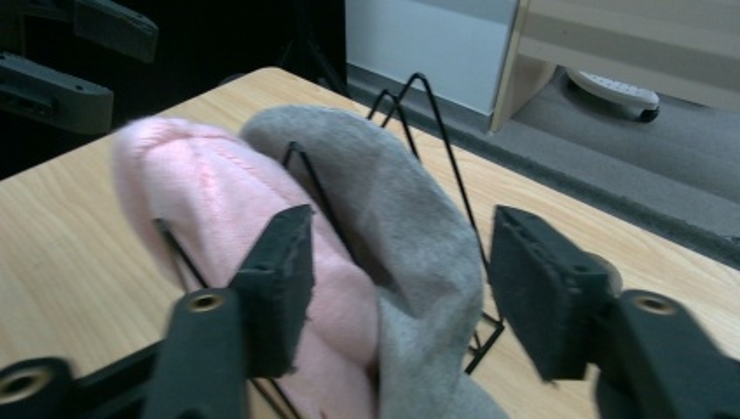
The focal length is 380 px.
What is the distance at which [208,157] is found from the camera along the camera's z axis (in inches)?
5.31

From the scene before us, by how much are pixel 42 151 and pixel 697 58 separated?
6.464 ft

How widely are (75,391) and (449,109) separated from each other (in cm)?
159.5

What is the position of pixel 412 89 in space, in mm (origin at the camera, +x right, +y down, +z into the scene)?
(188, -515, 1637)

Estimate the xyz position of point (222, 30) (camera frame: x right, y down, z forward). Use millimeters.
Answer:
(-578, -704, 1485)

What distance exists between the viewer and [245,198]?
0.441 feet

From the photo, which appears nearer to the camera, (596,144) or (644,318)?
(644,318)

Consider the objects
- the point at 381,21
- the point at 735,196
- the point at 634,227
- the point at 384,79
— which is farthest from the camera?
the point at 384,79

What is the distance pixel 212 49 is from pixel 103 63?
401 mm

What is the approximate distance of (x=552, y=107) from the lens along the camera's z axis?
160.8cm

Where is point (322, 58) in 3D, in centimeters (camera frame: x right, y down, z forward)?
(-18.3, -58.6, 147.1)

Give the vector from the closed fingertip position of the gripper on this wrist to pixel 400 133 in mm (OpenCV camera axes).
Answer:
(31, -103, 371)

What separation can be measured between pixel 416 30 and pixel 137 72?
3.381 feet

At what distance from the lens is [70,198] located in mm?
409

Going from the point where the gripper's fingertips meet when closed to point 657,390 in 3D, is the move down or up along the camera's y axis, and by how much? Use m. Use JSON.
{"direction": "down", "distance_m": 0.018}

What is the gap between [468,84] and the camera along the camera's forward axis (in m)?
1.44

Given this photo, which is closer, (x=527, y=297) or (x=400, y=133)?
(x=527, y=297)

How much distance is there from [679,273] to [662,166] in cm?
126.3

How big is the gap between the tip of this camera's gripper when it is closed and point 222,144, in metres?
0.08

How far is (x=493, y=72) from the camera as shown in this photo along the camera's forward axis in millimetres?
1346

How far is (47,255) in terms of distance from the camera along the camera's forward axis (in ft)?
1.16

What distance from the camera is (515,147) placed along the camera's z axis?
1421 millimetres

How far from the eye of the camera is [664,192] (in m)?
1.23

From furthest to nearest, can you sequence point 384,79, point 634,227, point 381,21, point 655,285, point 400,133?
point 384,79, point 381,21, point 400,133, point 634,227, point 655,285

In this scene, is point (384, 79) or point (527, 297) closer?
point (527, 297)

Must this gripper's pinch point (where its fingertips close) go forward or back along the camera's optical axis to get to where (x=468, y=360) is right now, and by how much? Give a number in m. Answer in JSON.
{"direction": "forward", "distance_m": 0.164}

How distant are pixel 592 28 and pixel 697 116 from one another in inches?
32.35
